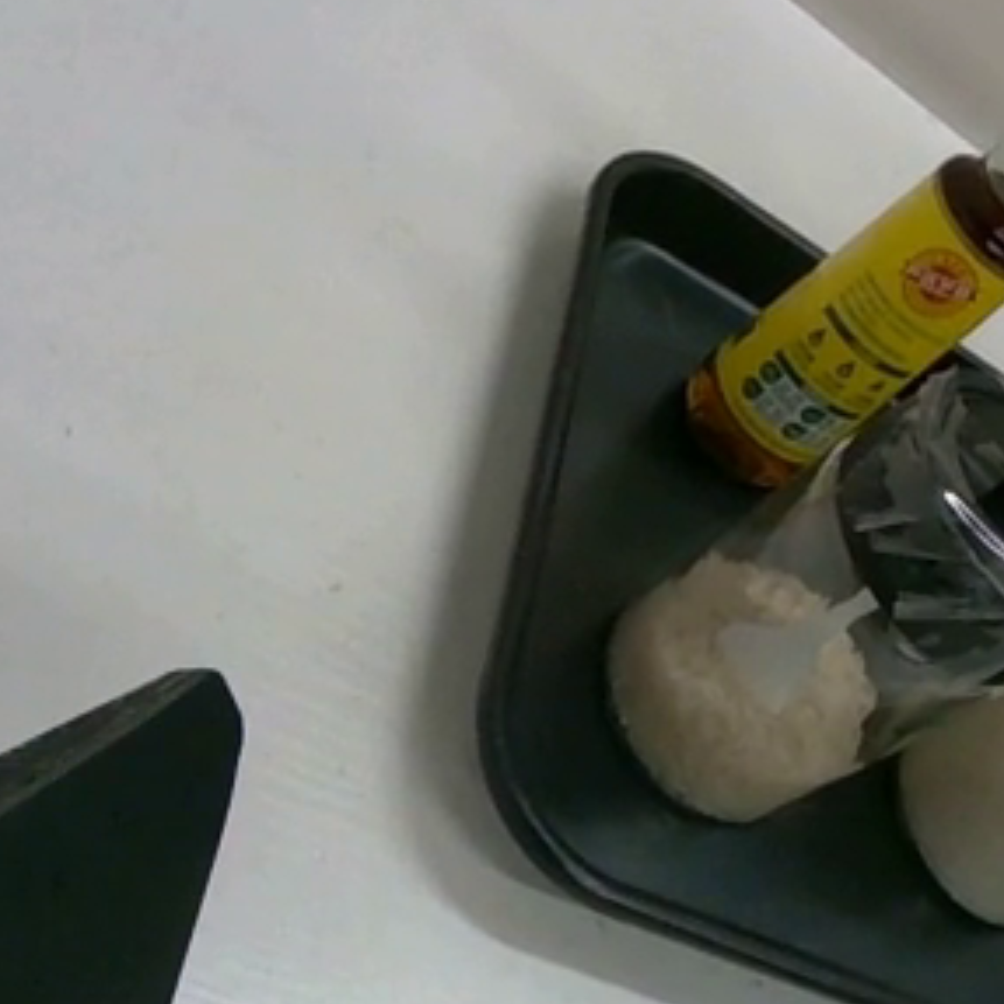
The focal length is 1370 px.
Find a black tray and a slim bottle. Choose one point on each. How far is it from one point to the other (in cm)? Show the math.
Black tray: at (816, 897), depth ~ 33.8 cm
Slim bottle: at (956, 250), depth ~ 32.9 cm
Offset across the image ~ 16.2 cm
Depth offset = 33.8 - 32.9 = 0.9 cm
Distance = sqrt(offset across the image**2 + depth offset**2) = sqrt(16.2**2 + 0.9**2) = 16.2 cm
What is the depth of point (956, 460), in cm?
26.3
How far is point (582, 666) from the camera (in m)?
0.328
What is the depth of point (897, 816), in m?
0.369
